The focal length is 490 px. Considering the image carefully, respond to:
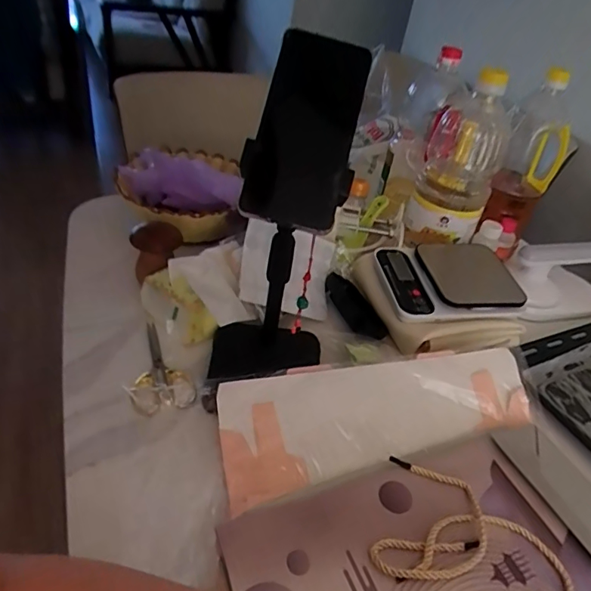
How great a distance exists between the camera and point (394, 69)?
1.370 metres

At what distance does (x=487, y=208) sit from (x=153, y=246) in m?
0.468

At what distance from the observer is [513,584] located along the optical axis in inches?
14.81

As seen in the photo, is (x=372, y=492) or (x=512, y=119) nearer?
(x=372, y=492)

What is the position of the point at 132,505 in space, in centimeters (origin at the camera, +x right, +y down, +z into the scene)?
(-13.4, 17.4, 40.2)

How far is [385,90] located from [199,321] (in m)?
1.047

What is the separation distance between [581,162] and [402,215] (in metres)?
0.603

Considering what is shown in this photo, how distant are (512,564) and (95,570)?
0.311 m

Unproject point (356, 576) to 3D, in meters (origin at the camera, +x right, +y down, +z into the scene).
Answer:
(0.046, 0.213, 0.369)

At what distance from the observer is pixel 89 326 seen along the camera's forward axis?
0.565m

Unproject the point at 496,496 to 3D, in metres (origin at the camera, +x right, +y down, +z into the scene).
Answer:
(0.180, 0.179, 0.435)

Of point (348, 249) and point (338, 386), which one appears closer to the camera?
point (338, 386)

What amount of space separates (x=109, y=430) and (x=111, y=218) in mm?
342

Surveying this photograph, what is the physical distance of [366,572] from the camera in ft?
1.220

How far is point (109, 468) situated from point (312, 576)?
19.7 cm

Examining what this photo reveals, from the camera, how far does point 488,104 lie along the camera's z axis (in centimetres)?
62.1

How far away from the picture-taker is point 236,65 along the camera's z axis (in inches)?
68.32

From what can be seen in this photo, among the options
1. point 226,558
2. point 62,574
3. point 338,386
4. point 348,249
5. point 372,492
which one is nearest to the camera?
point 62,574

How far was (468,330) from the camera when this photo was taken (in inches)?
23.03

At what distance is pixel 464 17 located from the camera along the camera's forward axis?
5.002 feet

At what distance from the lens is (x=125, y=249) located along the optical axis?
25.42 inches

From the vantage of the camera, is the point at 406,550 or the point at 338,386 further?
the point at 338,386

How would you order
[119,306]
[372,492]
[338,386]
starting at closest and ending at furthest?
[372,492], [338,386], [119,306]
